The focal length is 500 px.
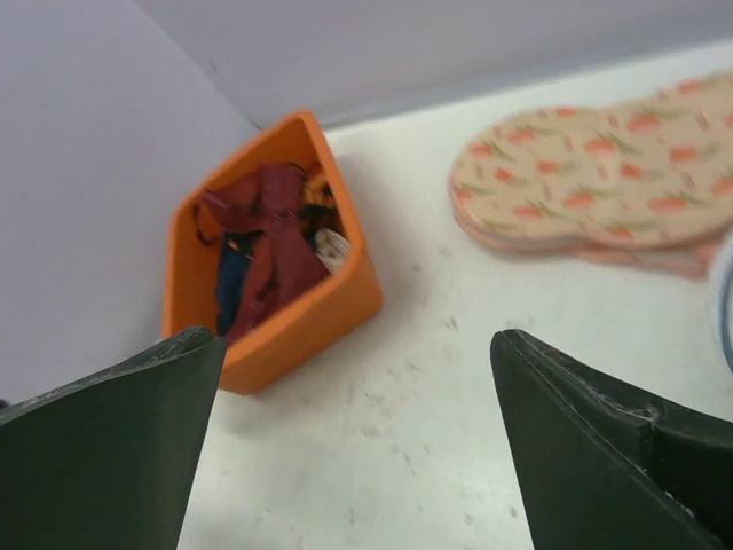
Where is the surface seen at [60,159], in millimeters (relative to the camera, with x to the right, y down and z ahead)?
(-455, -171, 729)

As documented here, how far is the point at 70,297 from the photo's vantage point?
0.746m

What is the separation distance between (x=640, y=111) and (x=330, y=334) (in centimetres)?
39.1

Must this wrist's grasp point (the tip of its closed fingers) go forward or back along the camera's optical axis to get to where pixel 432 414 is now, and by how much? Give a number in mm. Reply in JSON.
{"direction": "forward", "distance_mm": 317}

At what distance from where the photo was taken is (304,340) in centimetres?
54.2

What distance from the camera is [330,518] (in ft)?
1.529

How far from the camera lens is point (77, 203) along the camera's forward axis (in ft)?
2.458

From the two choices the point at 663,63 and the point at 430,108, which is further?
the point at 430,108

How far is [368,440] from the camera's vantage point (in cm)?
48.8

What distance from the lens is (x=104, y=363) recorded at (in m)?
0.788

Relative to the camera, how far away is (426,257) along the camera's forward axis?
22.79 inches

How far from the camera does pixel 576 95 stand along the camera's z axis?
0.587m

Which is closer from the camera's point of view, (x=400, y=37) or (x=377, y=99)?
(x=400, y=37)

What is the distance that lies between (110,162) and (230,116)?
25.8 cm

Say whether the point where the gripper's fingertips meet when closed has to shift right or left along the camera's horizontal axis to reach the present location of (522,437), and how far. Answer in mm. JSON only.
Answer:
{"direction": "right", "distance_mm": 42}

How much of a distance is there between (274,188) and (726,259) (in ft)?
1.712

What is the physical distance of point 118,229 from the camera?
799 mm

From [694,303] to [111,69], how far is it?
846mm

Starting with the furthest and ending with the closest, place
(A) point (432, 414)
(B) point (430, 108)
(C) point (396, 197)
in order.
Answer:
(B) point (430, 108), (C) point (396, 197), (A) point (432, 414)

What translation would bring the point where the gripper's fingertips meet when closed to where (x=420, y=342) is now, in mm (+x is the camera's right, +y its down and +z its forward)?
(60, 52, 369)

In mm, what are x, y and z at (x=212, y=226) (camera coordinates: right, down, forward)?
(-243, -77, 782)

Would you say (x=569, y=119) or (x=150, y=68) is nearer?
(x=569, y=119)

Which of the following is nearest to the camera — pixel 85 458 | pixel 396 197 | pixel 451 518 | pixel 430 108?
pixel 85 458

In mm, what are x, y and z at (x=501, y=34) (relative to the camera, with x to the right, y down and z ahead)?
(170, -304, 627)

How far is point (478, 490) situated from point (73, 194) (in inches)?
27.58

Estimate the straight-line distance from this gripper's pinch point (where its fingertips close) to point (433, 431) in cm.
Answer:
33.9
